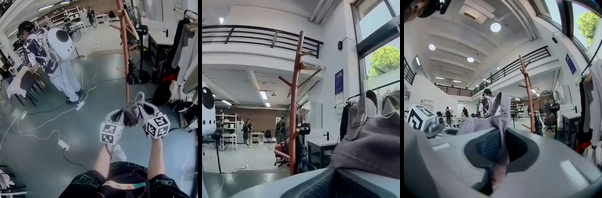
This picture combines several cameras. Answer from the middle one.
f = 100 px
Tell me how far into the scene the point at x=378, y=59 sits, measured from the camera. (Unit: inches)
I'd say 55.5 in.
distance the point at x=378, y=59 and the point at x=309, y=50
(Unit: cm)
The distance is about 205.5 cm.
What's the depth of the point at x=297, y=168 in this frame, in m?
Its depth is about 0.485 m.
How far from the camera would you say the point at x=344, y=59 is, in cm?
It's 181.1 cm away.
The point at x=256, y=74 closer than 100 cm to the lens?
No.
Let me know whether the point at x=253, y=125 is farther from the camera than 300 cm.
Yes.
